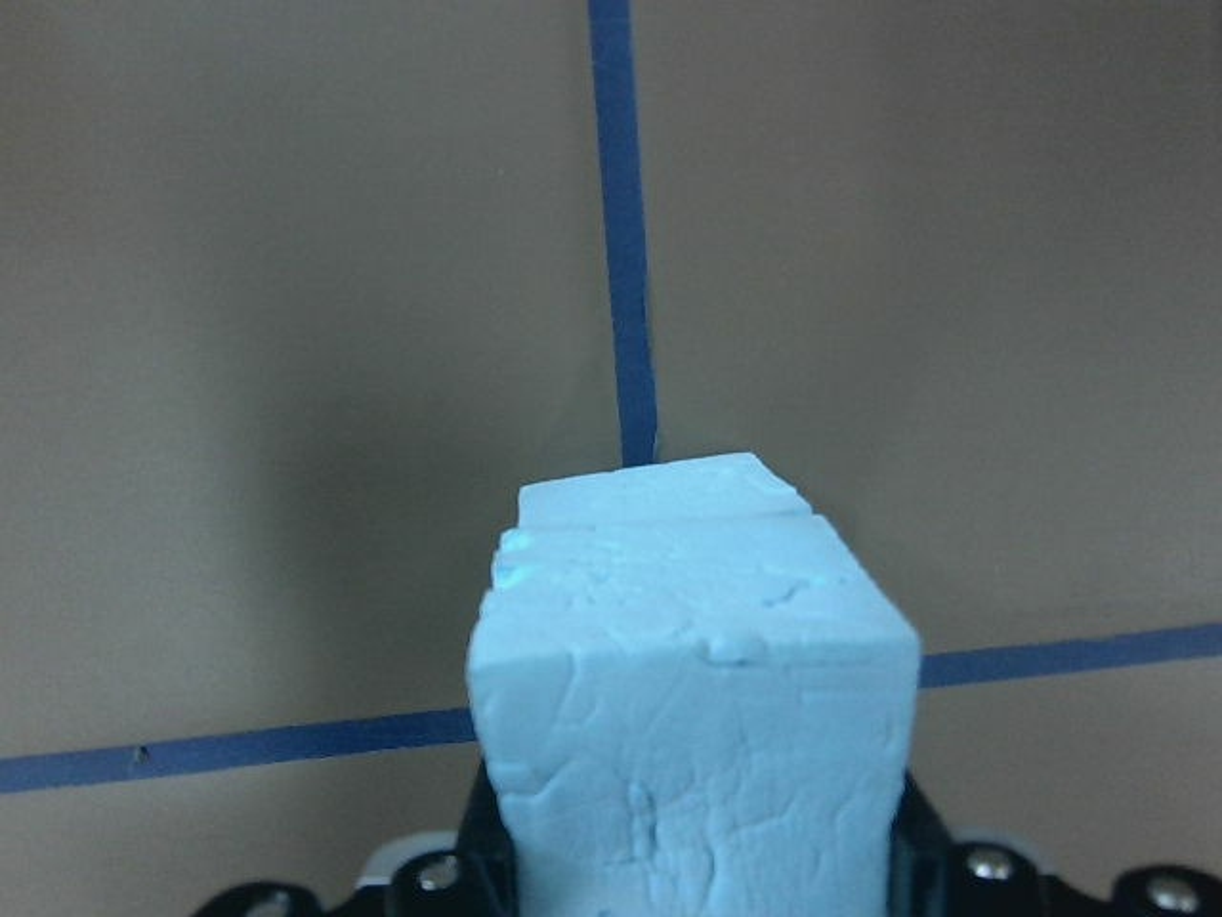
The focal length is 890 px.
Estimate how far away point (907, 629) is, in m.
0.126
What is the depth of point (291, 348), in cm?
22.3
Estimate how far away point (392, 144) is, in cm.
21.2
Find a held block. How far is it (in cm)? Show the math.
Pixel: (697, 690)
Edge pixels: (468, 684), (917, 684)
Size in pixels = 917 - 468 = 449 px
Real size ~ 6.3 cm
Depth = focal length * real size / size in pixels = 890 * 6.3 / 449 = 12.5 cm
